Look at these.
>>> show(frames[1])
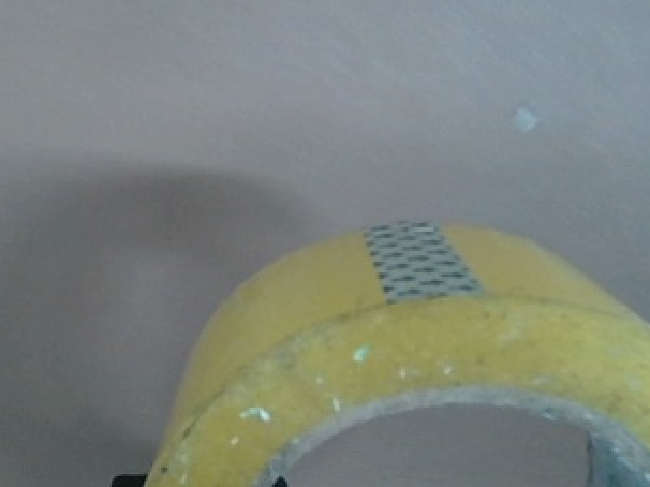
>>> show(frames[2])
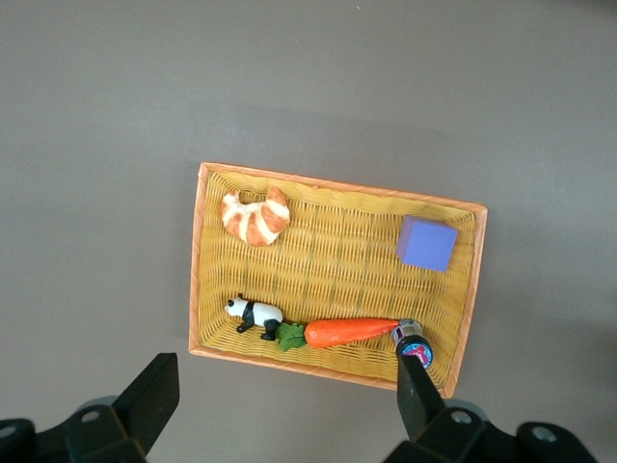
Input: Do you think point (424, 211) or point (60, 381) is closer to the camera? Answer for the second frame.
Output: point (424, 211)
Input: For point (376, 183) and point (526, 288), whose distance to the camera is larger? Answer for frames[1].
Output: point (376, 183)
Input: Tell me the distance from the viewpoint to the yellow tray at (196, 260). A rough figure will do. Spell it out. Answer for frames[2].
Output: fifty-three centimetres
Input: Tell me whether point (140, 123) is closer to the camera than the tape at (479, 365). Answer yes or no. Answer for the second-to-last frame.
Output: no
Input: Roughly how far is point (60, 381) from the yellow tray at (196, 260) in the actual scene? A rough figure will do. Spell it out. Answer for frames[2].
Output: thirty-seven centimetres
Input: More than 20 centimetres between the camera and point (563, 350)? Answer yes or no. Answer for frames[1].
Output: no
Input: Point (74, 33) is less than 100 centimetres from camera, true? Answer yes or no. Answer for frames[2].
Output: yes
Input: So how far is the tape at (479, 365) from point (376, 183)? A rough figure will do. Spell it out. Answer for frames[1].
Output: fourteen centimetres
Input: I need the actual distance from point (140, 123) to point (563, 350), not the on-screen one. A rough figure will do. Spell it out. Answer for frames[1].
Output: fifteen centimetres
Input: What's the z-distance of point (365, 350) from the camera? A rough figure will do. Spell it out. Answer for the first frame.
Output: thirteen centimetres
